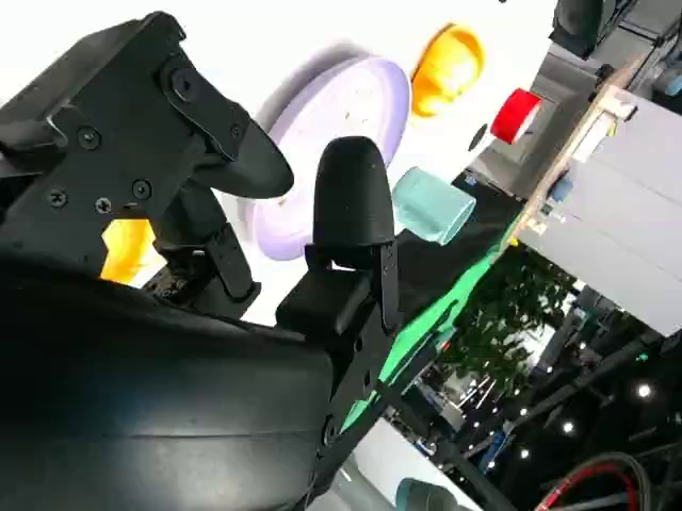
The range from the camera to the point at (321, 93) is 26.9 cm.
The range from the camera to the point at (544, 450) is 436.0 cm.
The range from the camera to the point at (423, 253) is 101.2 cm.
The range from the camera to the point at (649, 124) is 187.5 cm.
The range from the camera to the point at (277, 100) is 28.0 cm.
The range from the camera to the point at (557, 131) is 193.2 cm.
